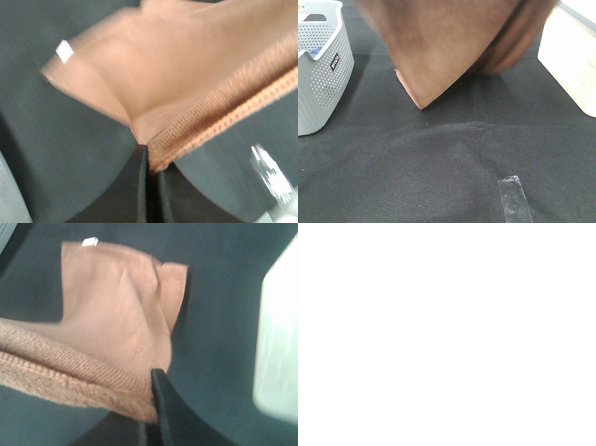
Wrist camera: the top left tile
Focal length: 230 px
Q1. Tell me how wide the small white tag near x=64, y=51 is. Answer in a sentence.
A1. A gripper closing on the small white tag near x=64, y=51 needs an opening of about 0.028 m.

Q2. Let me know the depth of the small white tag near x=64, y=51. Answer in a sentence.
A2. The estimated depth of the small white tag near x=64, y=51 from the camera is 0.446 m.

